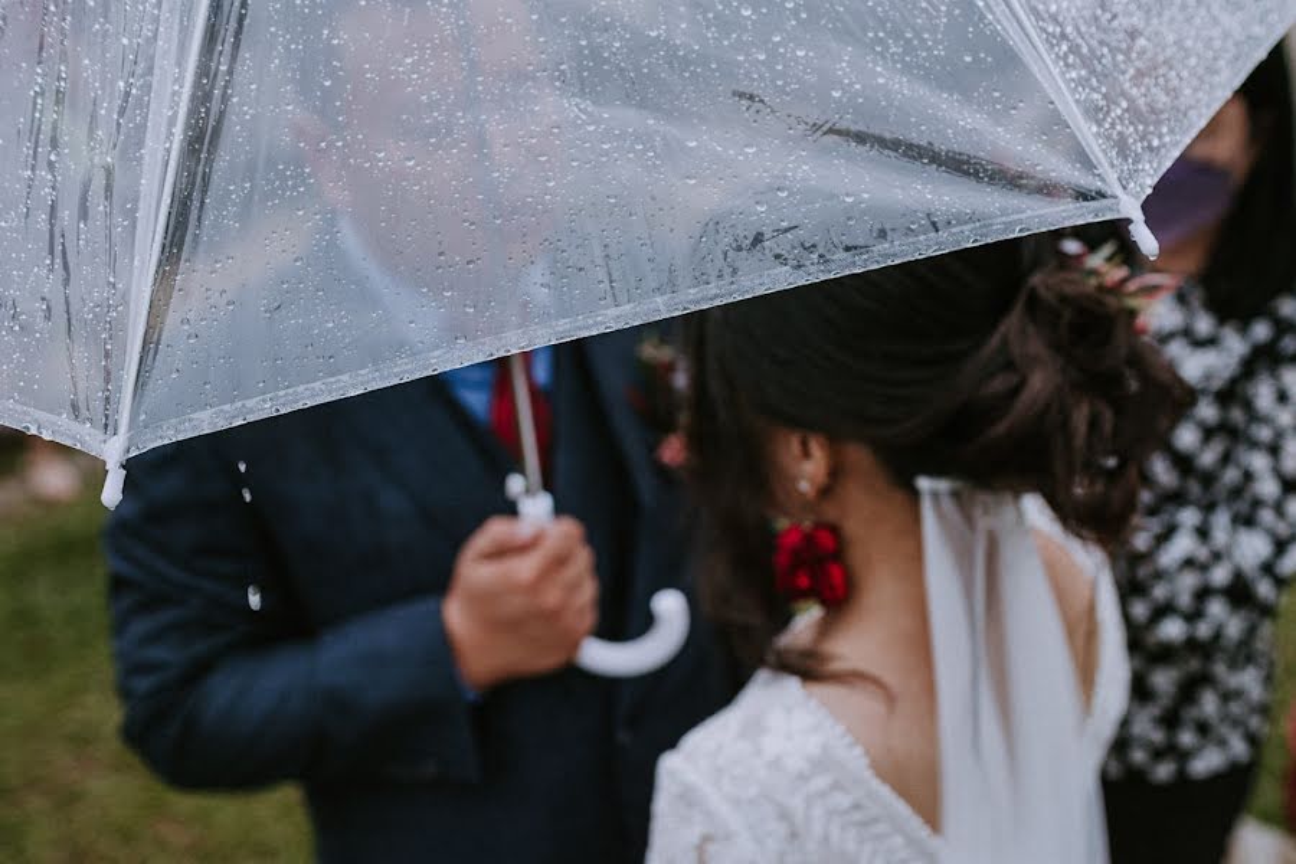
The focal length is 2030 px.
**Determine the distance from the red rose earring at column 810, row 560 to the umbrella shaft at column 526, row 422. No need to be exact.**
About 0.2m.

